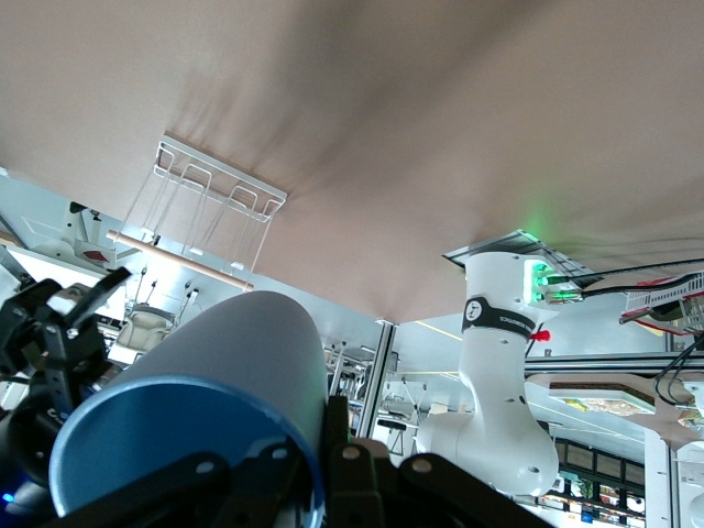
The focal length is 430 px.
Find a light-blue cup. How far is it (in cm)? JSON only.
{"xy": [233, 384], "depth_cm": 11.1}
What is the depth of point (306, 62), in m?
0.478
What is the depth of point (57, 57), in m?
0.575
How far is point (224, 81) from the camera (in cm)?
54.1
